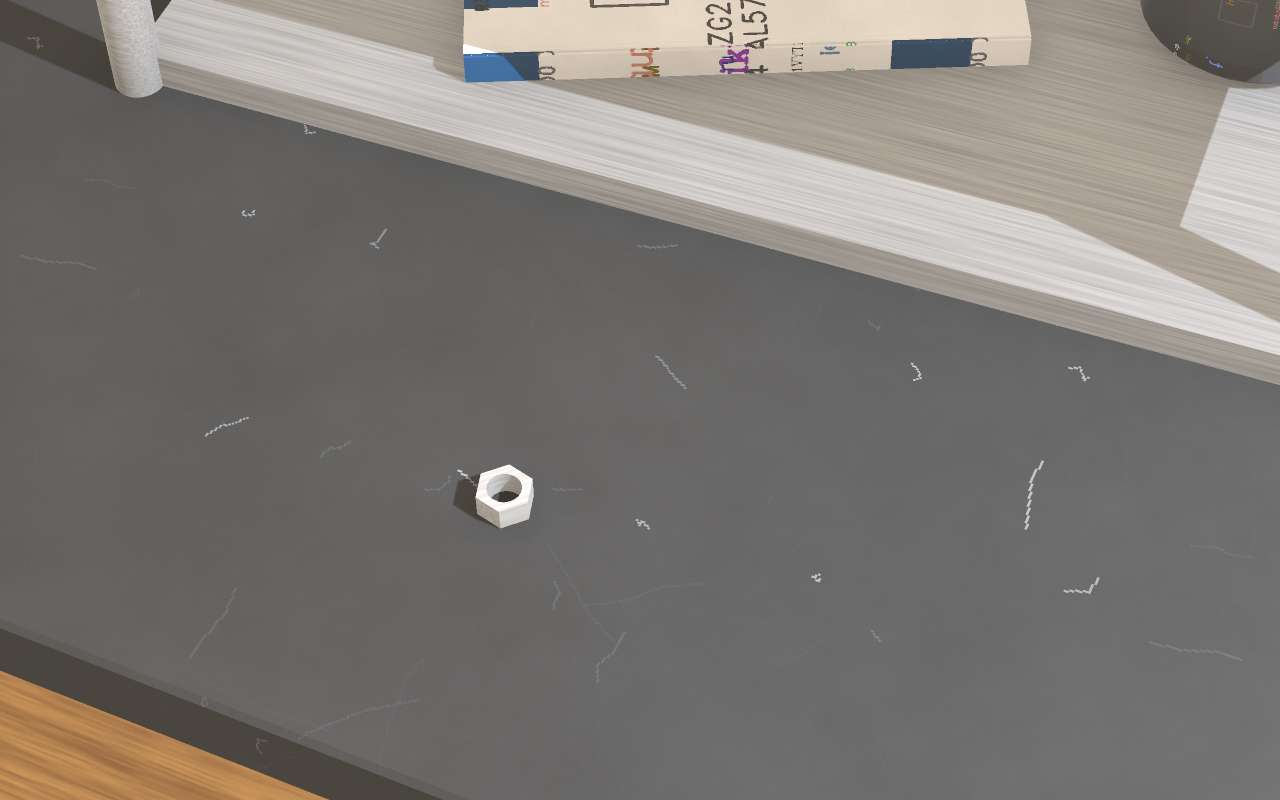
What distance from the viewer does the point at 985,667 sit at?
0.798 metres

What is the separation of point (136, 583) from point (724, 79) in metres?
0.270

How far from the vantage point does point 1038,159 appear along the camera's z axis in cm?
91.1

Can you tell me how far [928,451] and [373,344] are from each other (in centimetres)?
18.1

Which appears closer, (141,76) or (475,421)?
(475,421)

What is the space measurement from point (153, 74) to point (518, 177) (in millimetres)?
136

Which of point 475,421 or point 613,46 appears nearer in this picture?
point 475,421

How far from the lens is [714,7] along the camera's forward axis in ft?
3.094

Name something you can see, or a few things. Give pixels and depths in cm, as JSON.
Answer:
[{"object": "nut", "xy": [500, 484], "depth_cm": 83.9}]

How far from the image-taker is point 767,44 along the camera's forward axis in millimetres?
931

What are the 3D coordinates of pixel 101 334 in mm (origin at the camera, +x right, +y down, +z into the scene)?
(-174, -21, 886)

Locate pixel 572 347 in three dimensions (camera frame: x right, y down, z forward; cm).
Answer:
(-2.2, -1.7, 87.9)

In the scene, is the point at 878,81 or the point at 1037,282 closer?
the point at 1037,282

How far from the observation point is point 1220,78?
3.066ft

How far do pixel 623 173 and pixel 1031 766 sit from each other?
0.252 metres

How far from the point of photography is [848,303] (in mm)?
889

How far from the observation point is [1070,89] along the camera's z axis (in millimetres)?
932

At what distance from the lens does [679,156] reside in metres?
0.915
